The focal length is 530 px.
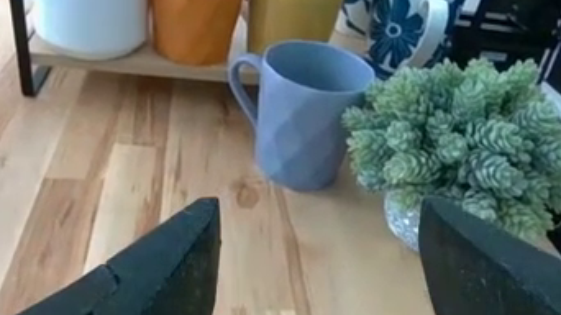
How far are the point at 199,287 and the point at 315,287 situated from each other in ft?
0.93

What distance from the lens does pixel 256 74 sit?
0.50 m

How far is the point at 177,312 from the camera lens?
75mm

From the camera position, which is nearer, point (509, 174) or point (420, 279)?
point (509, 174)

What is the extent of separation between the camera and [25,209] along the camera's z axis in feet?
1.22

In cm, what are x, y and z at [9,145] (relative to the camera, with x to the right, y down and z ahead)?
(-21.8, -1.0, 42.3)

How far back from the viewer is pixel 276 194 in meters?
0.43

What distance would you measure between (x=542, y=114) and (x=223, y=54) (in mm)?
287

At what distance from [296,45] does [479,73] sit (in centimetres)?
15.2

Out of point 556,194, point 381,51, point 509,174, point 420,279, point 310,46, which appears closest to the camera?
point 509,174

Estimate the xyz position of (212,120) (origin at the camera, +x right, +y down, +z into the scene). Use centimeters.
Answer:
(-6.5, -3.6, 50.7)

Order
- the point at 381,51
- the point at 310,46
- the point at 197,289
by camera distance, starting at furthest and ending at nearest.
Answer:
the point at 381,51 > the point at 310,46 > the point at 197,289

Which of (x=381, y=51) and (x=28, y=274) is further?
(x=381, y=51)

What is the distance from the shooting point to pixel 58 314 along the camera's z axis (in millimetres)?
63

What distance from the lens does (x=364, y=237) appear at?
1.344 ft

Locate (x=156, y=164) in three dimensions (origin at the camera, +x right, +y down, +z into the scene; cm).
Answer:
(-10.2, 0.6, 43.7)

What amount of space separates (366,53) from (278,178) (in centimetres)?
18.9

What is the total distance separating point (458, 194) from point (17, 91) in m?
0.40

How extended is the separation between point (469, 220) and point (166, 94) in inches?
18.43

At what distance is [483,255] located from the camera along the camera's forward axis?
0.08 m

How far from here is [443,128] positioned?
1.091 feet

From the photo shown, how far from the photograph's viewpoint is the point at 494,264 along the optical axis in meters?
0.08

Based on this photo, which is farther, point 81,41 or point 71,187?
point 81,41
